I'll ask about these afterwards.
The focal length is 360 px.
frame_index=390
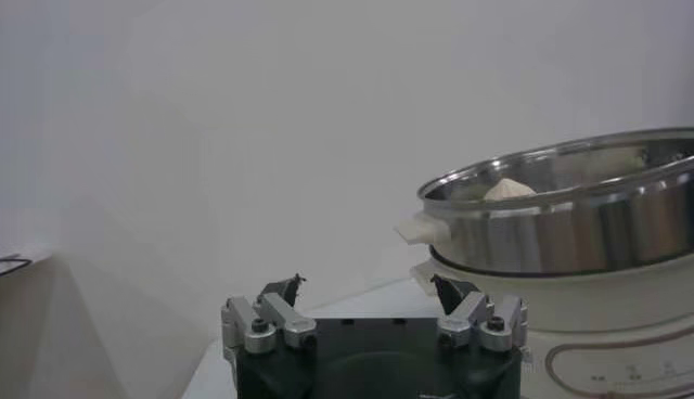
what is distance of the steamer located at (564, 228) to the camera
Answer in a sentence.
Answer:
In camera coordinates, the steamer located at (564, 228) has a depth of 10.9 inches.
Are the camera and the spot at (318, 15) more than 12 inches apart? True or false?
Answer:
true
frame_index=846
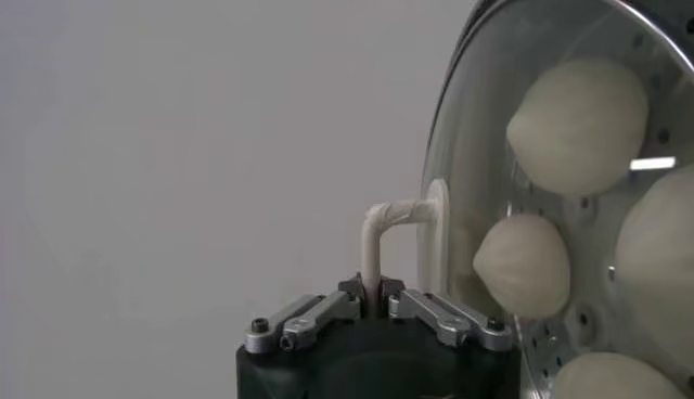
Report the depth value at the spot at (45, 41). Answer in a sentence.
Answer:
The camera's distance to the spot at (45, 41) comes out to 20.5 inches.
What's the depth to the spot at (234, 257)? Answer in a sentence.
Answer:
The camera's distance to the spot at (234, 257) comes out to 19.5 inches.
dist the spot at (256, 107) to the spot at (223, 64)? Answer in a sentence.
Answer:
The estimated distance from the spot at (223, 64) to the spot at (256, 107) is 3.3 inches.
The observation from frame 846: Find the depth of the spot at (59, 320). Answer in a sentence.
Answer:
Looking through the camera, the spot at (59, 320) is about 19.4 inches away.
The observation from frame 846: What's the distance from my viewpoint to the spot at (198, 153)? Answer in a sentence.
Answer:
The spot at (198, 153) appears at a camera distance of 20.4 inches.
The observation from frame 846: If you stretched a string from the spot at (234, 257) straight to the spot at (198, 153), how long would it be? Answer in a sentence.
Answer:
The actual distance between the spot at (234, 257) and the spot at (198, 153) is close to 6.3 inches.
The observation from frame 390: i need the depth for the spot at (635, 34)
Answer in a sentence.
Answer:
By my estimate, the spot at (635, 34) is 30.5 inches from the camera.
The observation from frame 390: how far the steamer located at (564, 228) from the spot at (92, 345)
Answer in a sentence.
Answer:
From the steamer located at (564, 228) to the spot at (92, 345) it is 30.4 inches.
